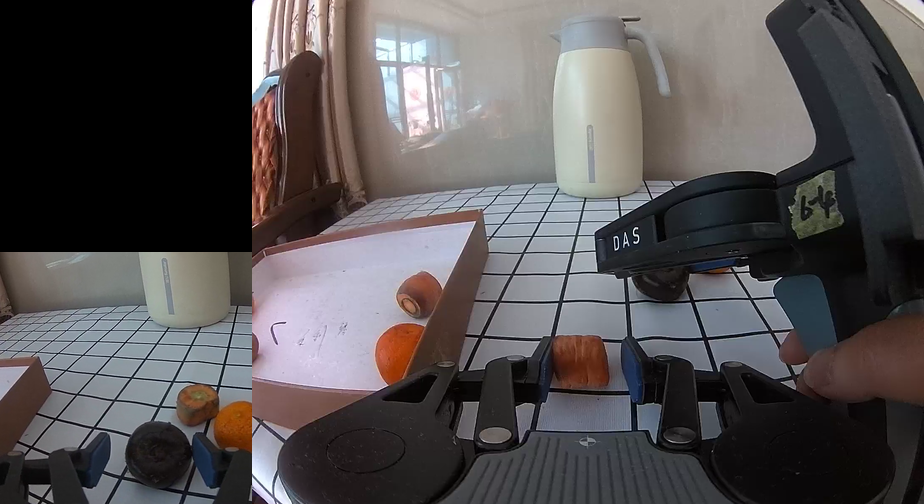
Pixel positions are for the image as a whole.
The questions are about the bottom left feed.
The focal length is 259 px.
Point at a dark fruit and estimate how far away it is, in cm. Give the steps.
Pixel: (158, 458)
Edges: (131, 435), (185, 472)
Size in the image = √((185 − 131)² + (472 − 435)²) = 65 px
Actual size ≈ 4.3 cm
Distance from the camera = focal length × actual size / size in the image = 259 × 4.3 / 65 = 17.1 cm
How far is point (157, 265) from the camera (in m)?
0.33
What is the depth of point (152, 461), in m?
0.16
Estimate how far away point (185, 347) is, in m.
0.32
